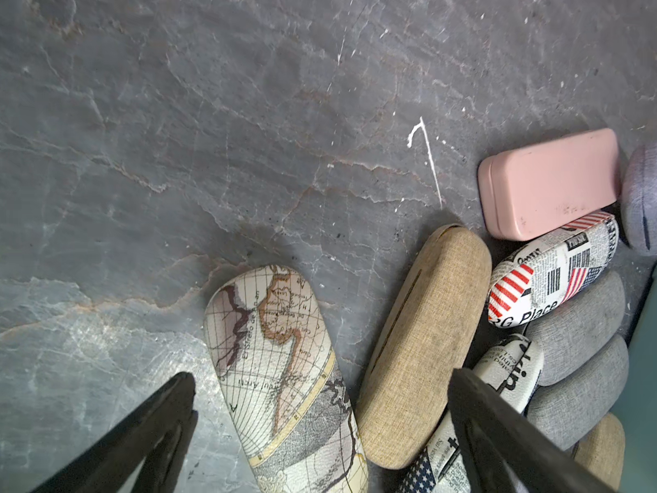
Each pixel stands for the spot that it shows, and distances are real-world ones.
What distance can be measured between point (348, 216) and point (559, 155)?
0.196m

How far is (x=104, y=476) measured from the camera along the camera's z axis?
0.187 ft

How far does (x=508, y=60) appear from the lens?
0.821 ft

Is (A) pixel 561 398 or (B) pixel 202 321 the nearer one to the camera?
(B) pixel 202 321

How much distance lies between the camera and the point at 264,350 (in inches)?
5.52

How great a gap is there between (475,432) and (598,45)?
431 mm

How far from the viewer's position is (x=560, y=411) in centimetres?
24.6

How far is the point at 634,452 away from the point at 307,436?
0.367 metres

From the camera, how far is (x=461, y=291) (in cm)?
19.2

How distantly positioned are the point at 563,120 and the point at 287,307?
0.338 m

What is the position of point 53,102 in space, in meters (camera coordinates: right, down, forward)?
(-0.135, -0.066, 0.130)

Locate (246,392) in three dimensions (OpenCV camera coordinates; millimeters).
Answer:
(-41, 68, 138)

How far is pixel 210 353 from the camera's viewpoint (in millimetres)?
137

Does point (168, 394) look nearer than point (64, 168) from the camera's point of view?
Yes

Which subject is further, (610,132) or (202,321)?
(610,132)

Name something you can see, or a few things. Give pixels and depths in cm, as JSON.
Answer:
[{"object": "map-print case", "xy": [284, 362], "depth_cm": 14.6}, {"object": "tan case", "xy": [421, 341], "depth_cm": 18.4}]

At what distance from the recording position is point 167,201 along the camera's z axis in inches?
5.97

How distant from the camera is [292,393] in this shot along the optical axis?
0.491 feet
